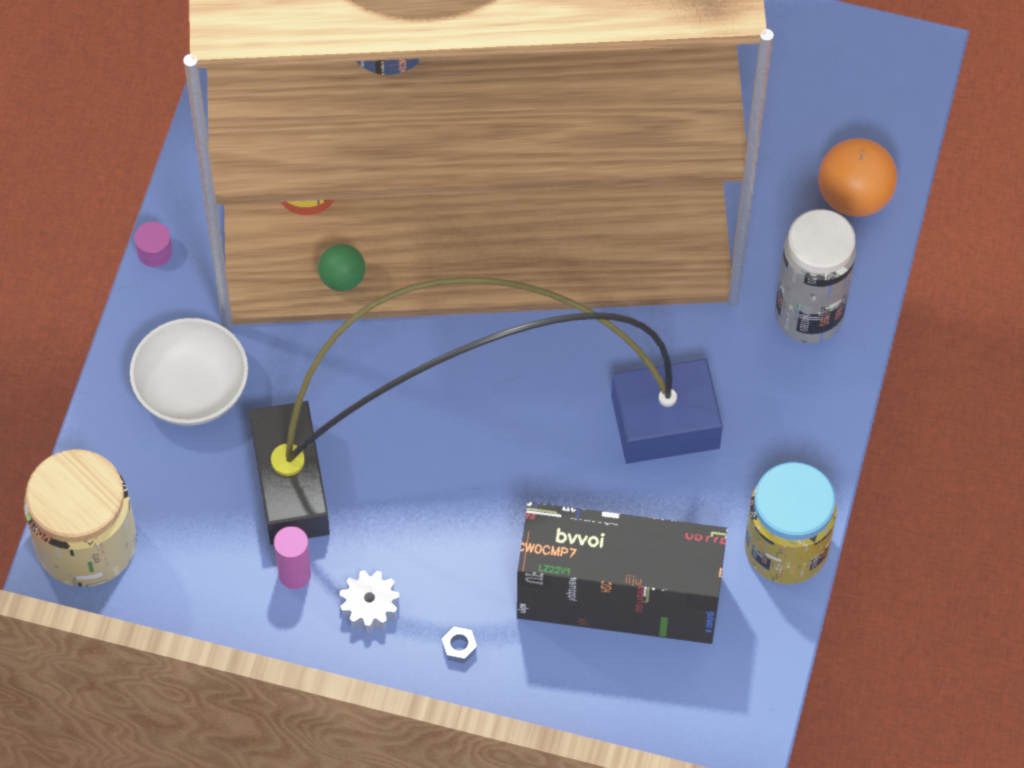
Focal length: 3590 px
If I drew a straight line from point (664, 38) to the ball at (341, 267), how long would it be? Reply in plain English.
About 0.48 m apart.
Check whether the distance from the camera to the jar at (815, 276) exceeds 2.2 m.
Yes.
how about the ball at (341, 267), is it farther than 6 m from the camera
No.
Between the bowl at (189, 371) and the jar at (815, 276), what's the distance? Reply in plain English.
It comes to 0.56 m.
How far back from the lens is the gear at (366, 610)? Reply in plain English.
That's 3.06 m.
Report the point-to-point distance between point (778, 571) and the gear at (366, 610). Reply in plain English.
Somewhere around 0.35 m.
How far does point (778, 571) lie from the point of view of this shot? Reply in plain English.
The depth is 3.07 m.
